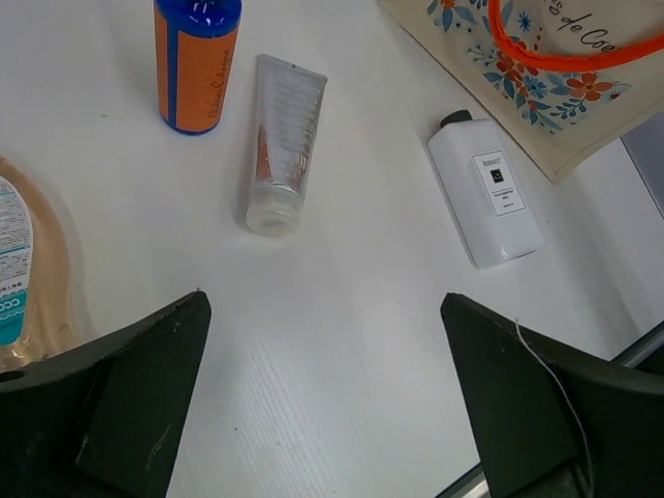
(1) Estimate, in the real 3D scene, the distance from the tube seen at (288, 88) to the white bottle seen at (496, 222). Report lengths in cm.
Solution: 25.7 centimeters
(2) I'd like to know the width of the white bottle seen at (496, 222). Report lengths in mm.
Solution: 76 millimeters
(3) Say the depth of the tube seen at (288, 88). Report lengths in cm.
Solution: 41.3 centimeters
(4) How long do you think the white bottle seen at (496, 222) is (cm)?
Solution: 17.6 centimeters
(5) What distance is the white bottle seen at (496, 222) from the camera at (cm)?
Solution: 42.5 centimeters
